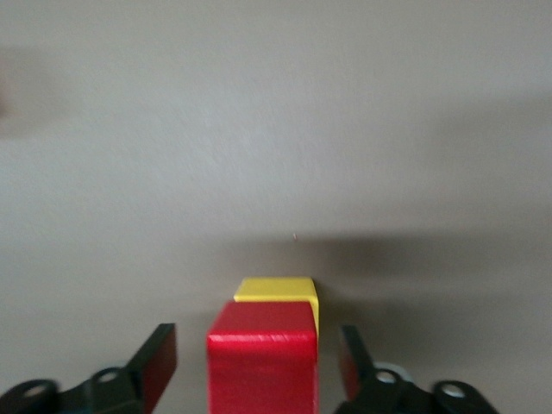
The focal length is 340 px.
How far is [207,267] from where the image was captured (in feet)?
0.803

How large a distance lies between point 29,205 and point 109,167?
6.6cm

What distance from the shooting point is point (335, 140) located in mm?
236

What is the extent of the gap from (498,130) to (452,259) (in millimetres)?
97

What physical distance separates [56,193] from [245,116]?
149mm

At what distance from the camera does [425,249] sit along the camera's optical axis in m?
0.241

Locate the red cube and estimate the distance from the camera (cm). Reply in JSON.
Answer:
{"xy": [263, 357], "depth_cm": 15.0}

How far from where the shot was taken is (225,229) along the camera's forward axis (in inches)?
9.54

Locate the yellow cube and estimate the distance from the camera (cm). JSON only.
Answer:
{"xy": [278, 292], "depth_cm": 21.0}

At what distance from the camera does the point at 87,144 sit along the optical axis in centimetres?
24.0

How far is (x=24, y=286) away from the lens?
0.815ft

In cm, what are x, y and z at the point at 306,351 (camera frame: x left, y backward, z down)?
(-1.3, -14.9, 6.3)

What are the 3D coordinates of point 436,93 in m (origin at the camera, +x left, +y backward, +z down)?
(-0.111, -0.233, -0.082)

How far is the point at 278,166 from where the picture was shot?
0.782 ft

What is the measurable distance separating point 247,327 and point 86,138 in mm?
183

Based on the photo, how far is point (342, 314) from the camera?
0.805ft
